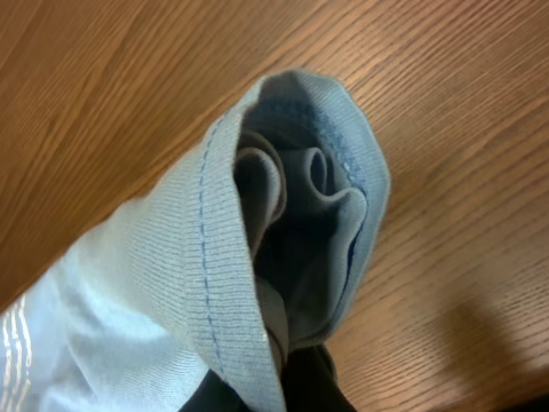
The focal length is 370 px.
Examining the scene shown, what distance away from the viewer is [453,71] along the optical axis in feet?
0.93

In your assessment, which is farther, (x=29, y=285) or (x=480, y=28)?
(x=29, y=285)

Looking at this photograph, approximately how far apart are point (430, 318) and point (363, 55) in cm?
23.0

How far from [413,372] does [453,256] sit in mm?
114

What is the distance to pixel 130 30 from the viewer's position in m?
0.37

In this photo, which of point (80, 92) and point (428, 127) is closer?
point (428, 127)

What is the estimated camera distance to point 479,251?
300 millimetres

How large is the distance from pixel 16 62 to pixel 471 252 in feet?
1.71

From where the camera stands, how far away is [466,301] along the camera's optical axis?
31.0 cm

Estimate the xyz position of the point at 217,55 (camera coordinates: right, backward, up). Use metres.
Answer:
(-0.053, -0.342, 0.140)

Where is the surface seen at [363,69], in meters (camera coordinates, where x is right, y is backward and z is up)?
(0.072, -0.303, 0.112)

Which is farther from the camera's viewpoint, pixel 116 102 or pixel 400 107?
pixel 116 102

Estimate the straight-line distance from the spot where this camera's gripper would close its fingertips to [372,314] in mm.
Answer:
268

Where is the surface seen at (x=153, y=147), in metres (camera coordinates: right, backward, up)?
(-0.125, -0.382, 0.061)

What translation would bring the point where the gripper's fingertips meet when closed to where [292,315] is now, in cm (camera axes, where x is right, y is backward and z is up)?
(0.7, -0.8, 0.4)

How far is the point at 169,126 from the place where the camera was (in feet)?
1.22

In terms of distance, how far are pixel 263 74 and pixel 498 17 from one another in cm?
18.4

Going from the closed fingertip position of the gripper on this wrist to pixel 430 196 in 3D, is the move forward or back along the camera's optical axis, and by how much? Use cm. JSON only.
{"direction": "forward", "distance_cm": 21.0}

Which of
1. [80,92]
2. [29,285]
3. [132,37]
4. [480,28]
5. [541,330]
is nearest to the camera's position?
[480,28]

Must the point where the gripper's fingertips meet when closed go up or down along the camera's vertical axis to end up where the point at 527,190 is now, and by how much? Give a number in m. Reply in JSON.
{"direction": "up", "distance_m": 0.046}

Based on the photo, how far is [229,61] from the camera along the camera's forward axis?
13.37 inches

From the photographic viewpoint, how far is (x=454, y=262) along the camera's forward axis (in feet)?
1.01

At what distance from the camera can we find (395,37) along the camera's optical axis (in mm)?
292

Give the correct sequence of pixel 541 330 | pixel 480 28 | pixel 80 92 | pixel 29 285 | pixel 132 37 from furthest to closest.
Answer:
1. pixel 29 285
2. pixel 80 92
3. pixel 132 37
4. pixel 541 330
5. pixel 480 28

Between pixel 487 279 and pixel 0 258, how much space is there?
0.58m

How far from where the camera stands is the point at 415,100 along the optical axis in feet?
0.97

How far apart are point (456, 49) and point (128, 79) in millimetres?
305
